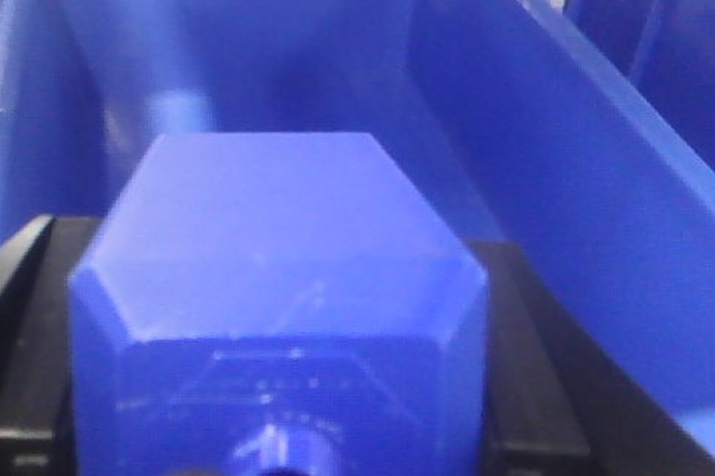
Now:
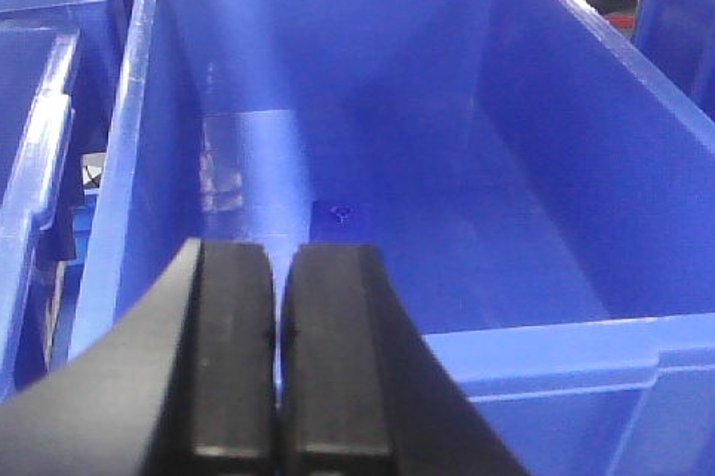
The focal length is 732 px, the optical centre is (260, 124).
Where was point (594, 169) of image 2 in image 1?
[537, 167]
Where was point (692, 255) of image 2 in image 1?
[651, 280]
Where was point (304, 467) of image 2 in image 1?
on the gripper
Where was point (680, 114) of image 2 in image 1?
[636, 121]
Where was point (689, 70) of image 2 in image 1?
[629, 37]
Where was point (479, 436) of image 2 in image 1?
on the gripper
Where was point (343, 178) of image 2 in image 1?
hidden
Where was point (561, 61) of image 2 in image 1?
[498, 42]
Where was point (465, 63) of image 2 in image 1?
[392, 33]
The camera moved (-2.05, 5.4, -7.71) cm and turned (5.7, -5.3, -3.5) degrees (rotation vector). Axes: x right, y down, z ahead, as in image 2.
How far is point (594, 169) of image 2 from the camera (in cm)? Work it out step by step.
Same point in image 1: (537, 167)
Lens distortion: small
With the camera's turn undone = (537, 167) rotated by (-5.7, 5.3, 3.5) degrees = (616, 264)
Parallax in y = 264 - 169 = 95 px
Pixels from centre = 264 - 124 = 140 px
Depth = (focal length * move down - pixels from centre * move ahead) / parallax = (732 * 5.4 - 140 * (-7.71)) / 95 = (3952.8 - (-1079.4)) / 95 = 5032.2 / 95 = 53.0 cm
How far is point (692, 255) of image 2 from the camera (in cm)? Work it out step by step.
Same point in image 1: (651, 280)
Lens distortion: small
With the camera's turn undone = (651, 280) rotated by (-5.7, 5.3, 3.5) degrees = (743, 398)
Parallax in y = 398 - 255 = 143 px
Pixels from centre = 398 - 124 = 274 px
Depth = (focal length * move down - pixels from centre * move ahead) / parallax = (732 * 5.4 - 274 * (-7.71)) / 143 = (3952.8 - (-2112.54)) / 143 = 6065.34 / 143 = 42.4 cm
